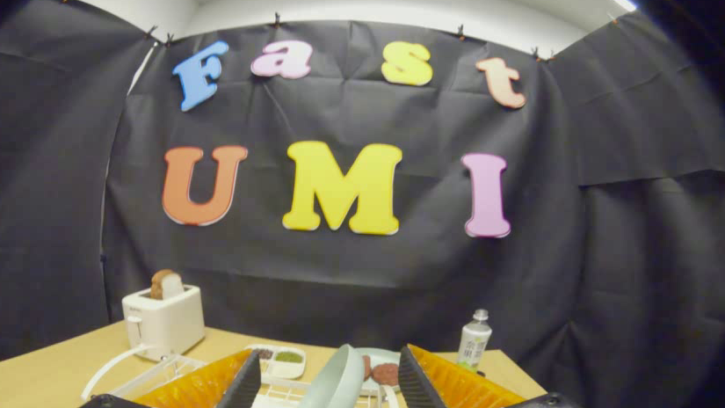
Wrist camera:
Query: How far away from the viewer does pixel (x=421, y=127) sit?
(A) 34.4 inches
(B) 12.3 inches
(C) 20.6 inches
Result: (A)
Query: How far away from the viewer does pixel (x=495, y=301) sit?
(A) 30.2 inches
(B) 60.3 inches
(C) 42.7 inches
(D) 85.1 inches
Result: (A)
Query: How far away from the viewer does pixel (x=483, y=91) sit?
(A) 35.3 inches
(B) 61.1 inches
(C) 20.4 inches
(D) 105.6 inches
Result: (A)
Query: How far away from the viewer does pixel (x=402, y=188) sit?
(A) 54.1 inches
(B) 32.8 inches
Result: (B)
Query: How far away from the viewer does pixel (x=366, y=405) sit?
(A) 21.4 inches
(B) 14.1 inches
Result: (B)
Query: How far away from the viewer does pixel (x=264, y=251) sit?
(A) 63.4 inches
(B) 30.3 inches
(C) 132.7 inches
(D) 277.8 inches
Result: (B)
